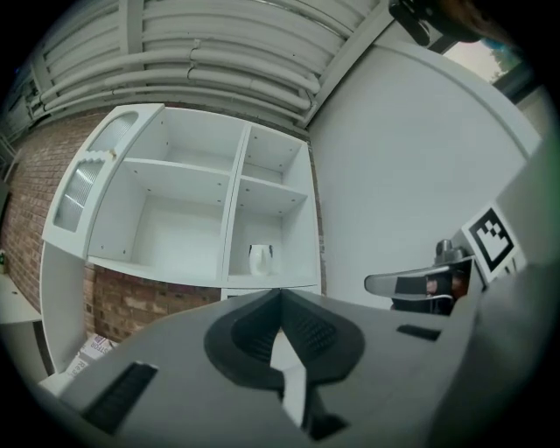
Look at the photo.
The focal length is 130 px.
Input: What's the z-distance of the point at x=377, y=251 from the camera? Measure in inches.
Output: 21.6 inches
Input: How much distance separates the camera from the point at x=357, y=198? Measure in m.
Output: 0.690 metres
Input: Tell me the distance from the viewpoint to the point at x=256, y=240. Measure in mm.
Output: 611 millimetres
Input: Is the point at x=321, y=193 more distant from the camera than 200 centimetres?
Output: no
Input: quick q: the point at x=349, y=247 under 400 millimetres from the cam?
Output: no
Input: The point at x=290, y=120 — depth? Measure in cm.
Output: 121.0 centimetres
